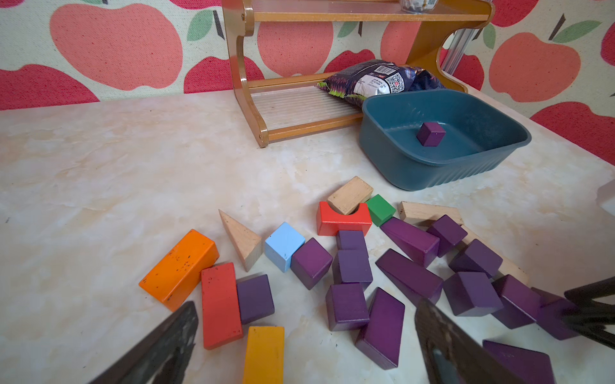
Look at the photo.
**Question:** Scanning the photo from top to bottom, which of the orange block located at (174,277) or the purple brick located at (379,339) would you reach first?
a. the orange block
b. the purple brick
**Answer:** a

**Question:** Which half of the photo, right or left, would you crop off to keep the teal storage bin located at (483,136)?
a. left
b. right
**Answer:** a

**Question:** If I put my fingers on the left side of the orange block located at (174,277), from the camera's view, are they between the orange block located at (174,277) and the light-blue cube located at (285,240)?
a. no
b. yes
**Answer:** a

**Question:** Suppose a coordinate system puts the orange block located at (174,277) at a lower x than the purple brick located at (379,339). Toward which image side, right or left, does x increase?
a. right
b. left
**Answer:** a

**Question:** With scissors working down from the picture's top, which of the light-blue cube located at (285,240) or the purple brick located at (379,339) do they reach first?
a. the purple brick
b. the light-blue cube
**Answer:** b

